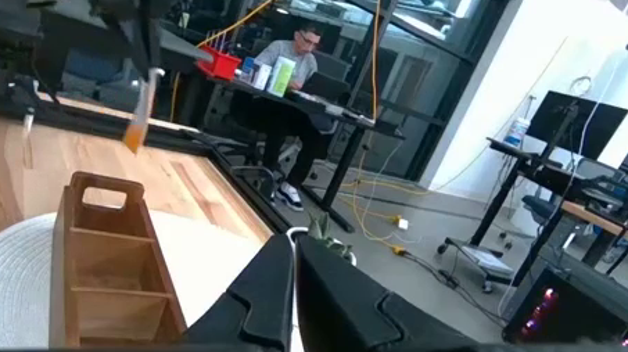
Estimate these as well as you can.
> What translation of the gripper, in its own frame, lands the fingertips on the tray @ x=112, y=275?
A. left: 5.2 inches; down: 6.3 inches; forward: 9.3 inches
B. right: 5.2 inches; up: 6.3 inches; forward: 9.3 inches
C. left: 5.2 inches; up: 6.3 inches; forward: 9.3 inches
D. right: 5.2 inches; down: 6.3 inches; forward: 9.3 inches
A. left: 5.2 inches; down: 6.3 inches; forward: 9.3 inches
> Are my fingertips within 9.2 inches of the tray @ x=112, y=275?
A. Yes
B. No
B. No
